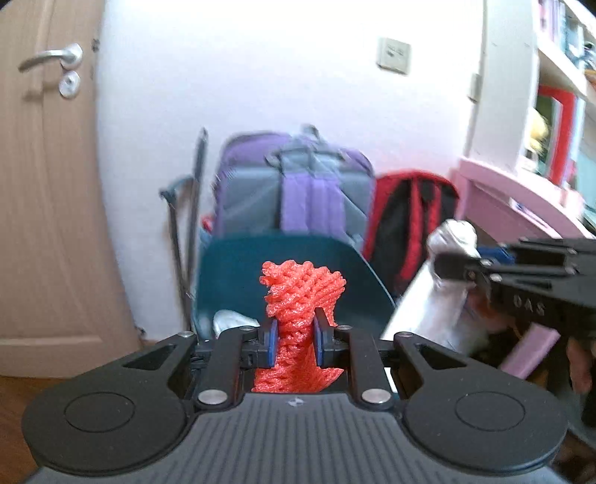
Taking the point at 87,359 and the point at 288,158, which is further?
the point at 87,359

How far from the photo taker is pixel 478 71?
0.56 meters

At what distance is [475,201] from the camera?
0.67 m

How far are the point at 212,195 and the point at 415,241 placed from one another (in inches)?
20.79

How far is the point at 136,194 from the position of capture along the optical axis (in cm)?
63.1

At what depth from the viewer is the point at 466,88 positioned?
592 millimetres

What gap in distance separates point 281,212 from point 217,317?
0.21m

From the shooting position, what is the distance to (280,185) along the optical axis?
1.606 feet

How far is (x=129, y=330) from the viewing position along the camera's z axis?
0.74m

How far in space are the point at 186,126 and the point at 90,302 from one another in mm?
556

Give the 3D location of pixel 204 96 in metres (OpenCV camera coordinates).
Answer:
(-0.207, -0.343, 0.546)

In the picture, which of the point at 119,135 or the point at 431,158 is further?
the point at 431,158

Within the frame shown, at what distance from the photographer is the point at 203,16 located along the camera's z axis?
440 mm

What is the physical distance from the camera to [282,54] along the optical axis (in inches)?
20.53

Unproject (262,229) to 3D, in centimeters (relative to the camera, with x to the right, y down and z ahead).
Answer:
(-6.3, -3.5, 53.0)

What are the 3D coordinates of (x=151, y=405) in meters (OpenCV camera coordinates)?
(-0.034, 0.037, 0.052)

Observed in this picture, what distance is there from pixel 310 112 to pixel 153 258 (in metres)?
0.58

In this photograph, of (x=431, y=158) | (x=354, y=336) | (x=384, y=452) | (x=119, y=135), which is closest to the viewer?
(x=384, y=452)

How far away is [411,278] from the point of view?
0.71 metres

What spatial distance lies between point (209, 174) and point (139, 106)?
0.25m

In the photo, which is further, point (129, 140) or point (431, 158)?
point (431, 158)

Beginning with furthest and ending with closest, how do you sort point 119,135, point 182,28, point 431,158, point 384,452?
point 431,158
point 119,135
point 182,28
point 384,452

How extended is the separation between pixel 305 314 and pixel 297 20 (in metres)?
0.65
